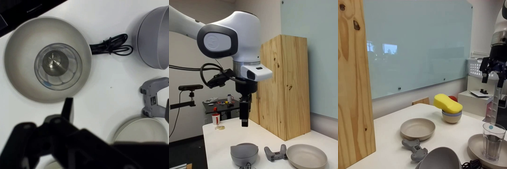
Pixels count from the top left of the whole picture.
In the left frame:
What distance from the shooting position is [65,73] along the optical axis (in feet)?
1.32

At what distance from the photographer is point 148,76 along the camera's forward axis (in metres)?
0.59

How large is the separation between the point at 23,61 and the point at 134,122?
1.361 ft

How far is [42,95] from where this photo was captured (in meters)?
0.48

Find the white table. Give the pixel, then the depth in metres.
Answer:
(99, 79), 0.541 metres

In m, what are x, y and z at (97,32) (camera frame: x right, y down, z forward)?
(0.038, -0.151, 0.500)

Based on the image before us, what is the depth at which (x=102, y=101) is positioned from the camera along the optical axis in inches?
22.26

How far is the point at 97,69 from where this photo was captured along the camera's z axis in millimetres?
531

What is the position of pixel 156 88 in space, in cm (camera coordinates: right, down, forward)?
(24.0, 1.2, 57.0)

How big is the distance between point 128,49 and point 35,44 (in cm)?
26.7

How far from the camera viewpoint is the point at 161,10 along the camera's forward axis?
0.42 metres

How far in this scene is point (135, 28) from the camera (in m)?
0.50

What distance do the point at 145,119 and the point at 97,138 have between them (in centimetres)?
56.6

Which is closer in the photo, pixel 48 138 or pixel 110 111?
pixel 48 138

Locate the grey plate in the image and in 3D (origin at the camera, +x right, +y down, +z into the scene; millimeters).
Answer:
(19, 60), at (-169, -62, 453)

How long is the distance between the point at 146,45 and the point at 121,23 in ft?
0.38

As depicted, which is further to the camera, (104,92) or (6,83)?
(104,92)

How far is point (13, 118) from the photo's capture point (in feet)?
1.64

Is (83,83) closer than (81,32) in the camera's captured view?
No
